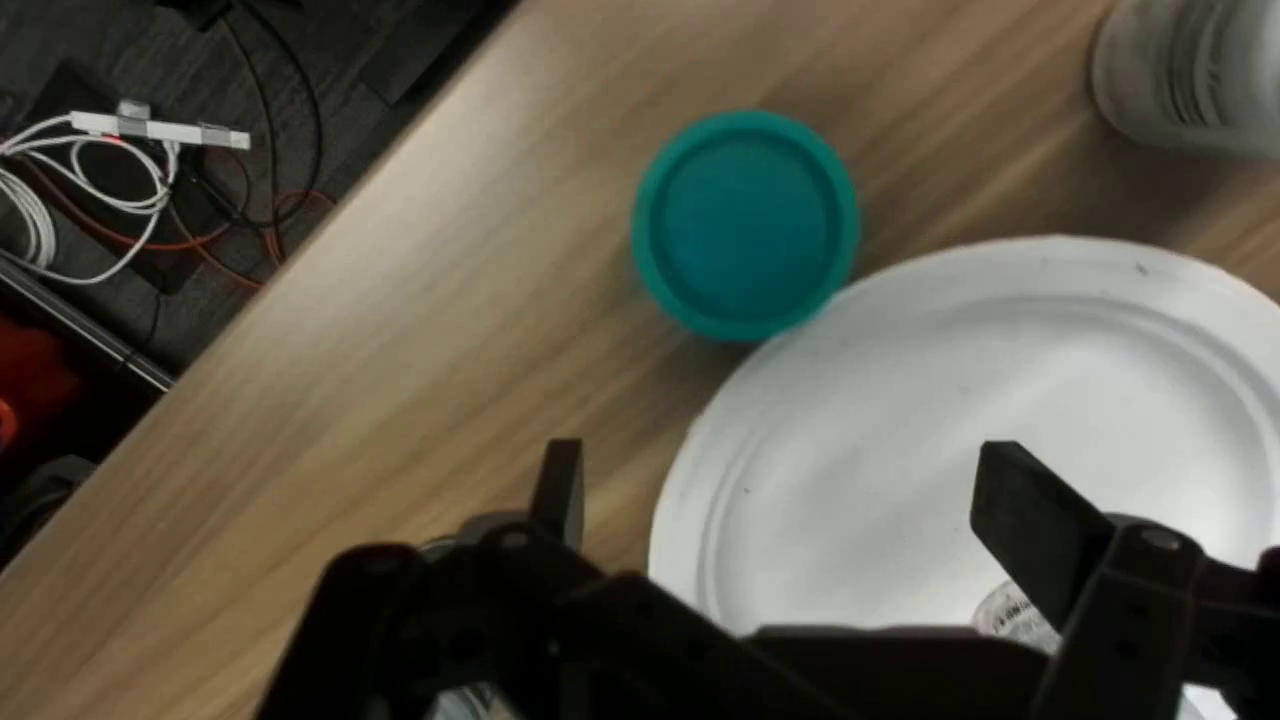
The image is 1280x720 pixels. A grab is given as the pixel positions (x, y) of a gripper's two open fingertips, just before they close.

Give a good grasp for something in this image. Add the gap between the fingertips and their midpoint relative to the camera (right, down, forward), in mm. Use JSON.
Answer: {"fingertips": [[617, 287], [857, 132]], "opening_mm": 73, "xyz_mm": [23, -39, 191]}

